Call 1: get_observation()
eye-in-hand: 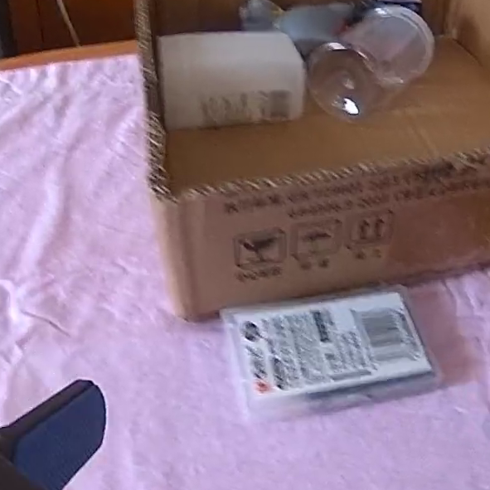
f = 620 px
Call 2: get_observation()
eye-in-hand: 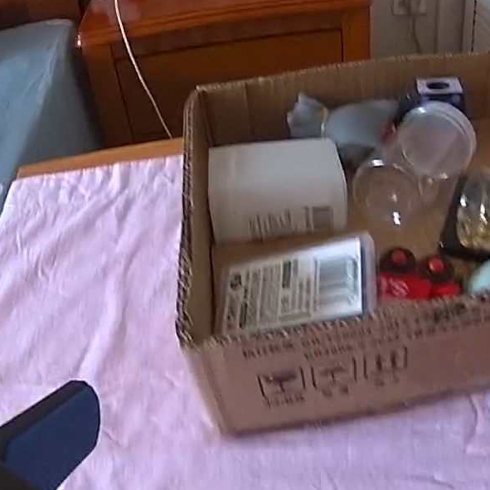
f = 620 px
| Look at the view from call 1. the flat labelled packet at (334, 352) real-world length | 84mm. |
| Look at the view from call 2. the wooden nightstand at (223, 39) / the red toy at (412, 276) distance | 740mm. |
